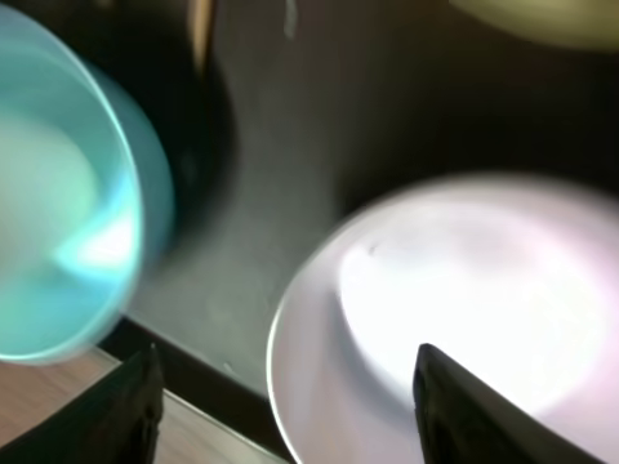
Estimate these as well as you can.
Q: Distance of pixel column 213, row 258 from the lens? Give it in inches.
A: 6.8 inches
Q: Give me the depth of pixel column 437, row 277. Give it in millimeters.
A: 155 millimeters
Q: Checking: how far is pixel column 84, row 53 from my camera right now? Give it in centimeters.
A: 16.3 centimeters
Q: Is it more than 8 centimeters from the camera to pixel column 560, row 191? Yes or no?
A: yes
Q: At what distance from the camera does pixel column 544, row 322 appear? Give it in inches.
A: 6.1 inches
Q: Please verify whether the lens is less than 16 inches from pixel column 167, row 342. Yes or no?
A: yes
